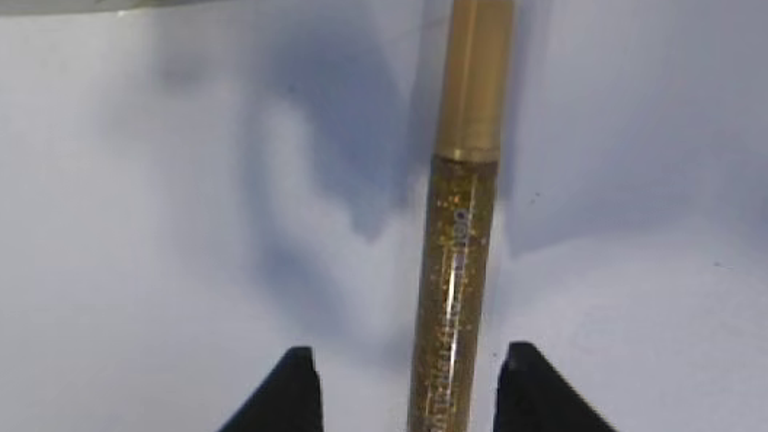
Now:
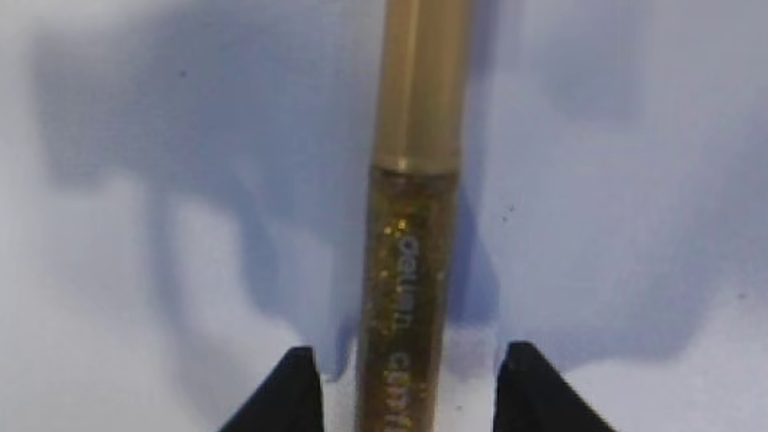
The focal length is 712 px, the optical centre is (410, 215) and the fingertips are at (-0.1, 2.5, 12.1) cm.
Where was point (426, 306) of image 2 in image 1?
[473, 262]
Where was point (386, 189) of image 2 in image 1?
[444, 173]
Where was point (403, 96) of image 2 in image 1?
[459, 103]
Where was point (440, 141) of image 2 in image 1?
[486, 137]
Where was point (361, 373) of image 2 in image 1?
[420, 314]
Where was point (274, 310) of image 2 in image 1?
[358, 266]
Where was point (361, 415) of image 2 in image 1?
[418, 352]
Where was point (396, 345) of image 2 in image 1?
[449, 295]
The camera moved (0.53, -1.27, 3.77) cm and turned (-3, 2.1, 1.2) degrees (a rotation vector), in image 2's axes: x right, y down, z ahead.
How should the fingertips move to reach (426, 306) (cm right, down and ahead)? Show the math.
Same point in image 1: (473, 262)
Lens distortion: small
With the camera's turn undone = (473, 262) rotated by (3, -2.1, -1.2) degrees = (447, 224)
Shift in y = 224 − 306 = -82 px
Pixels from centre = 224 − 215 = 9 px
Depth = (focal length × move down − pixels from centre × move ahead) ÷ shift = (712 × (-1.27) − 9 × 3.77) ÷ (-82) = (-904.24 − 33.93) ÷ (-82) = -938.17 ÷ (-82) = 11.4 cm
Right of the camera = (x − centre x) × depth ÷ focal length = (426 − 410) × 11.4 ÷ 712 = 0.3 cm
Down from the camera = (y − centre y) × depth ÷ focal length = (306 − 215) × 11.4 ÷ 712 = 1.5 cm
From the fingertips = (right, down, depth) − fingertips = (0.3, 1.5, 11.4) − (-0.1, 2.5, 12.1) = (0.4, -1.0, -0.7) cm
Between the fingers? maybe
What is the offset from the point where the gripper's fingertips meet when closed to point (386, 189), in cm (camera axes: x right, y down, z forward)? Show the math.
Same point in image 1: (444, 173)
Lens distortion: small
With the camera's turn undone = (444, 173) rotated by (3, -2.1, -1.2) degrees = (417, 135)
Shift in y = 135 − 189 = -54 px
Pixels from centre = 135 − 215 = -80 px
Depth = (focal length × move down − pixels from centre × move ahead) ÷ shift = (712 × (-1.27) − (-80) × 3.77) ÷ (-54) = (-904.24 − (-301.6)) ÷ (-54) = -602.64 ÷ (-54) = 11.2 cm
Right of the camera = (x − centre x) × depth ÷ focal length = (386 − 410) × 11.2 ÷ 712 = -0.4 cm
Down from the camera = (y − centre y) × depth ÷ focal length = (189 − 215) × 11.2 ÷ 712 = -0.4 cm
From the fingertips = (right, down, depth) − fingertips = (-0.4, -0.4, 11.2) − (-0.1, 2.5, 12.1) = (-0.3, -2.9, -0.9) cm
Between the fingers? no
